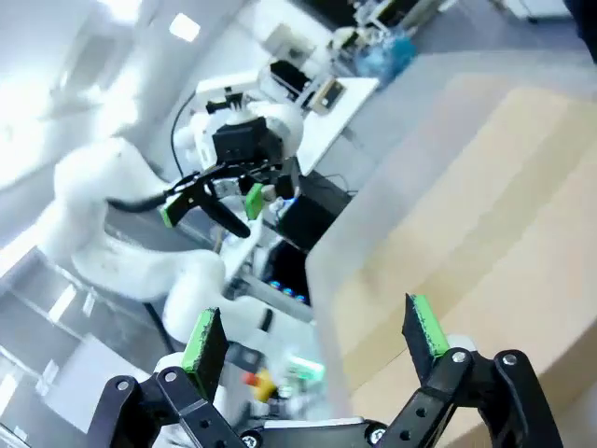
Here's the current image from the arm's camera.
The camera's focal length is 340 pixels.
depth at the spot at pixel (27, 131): 1.74 m
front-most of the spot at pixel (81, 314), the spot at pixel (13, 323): the spot at pixel (13, 323)
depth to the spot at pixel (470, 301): 0.23 m
